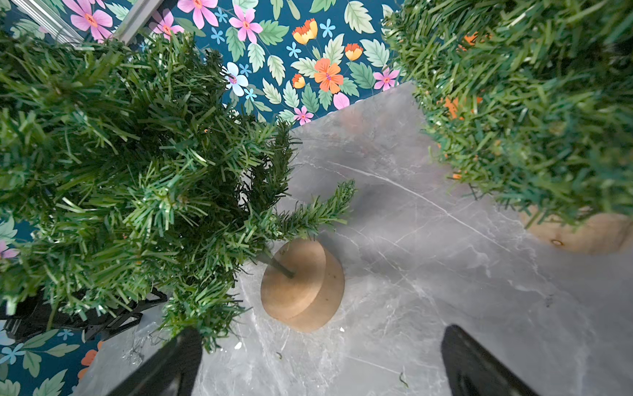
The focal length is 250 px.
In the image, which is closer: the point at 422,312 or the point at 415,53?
the point at 415,53

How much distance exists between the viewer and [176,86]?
0.174 metres

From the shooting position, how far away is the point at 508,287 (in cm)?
23.5

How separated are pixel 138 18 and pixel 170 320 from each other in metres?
0.702

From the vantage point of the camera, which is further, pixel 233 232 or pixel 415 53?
pixel 233 232

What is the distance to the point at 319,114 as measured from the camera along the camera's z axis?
683mm

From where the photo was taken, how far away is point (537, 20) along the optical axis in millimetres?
129

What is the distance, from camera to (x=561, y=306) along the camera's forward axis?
208mm

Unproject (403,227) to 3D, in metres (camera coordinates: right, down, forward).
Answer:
(0.118, 0.037, 0.334)

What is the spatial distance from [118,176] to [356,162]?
0.373 metres

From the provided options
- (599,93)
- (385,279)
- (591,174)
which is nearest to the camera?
(591,174)

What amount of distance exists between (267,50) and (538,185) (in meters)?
0.615

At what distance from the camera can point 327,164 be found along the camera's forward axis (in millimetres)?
518

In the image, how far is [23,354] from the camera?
551 mm

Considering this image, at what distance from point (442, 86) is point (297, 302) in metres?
0.257

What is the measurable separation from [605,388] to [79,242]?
1.194 ft

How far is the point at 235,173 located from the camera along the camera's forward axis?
0.199 meters

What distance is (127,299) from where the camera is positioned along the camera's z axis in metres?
0.178

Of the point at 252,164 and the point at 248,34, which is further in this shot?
the point at 248,34

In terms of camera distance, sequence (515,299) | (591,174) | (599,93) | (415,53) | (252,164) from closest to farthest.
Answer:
(591,174), (599,93), (415,53), (252,164), (515,299)

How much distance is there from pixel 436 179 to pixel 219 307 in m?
0.310

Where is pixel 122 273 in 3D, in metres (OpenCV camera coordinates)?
(-0.123, 0.045, 0.154)

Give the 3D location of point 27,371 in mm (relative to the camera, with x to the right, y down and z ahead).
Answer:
(-654, 365, 552)
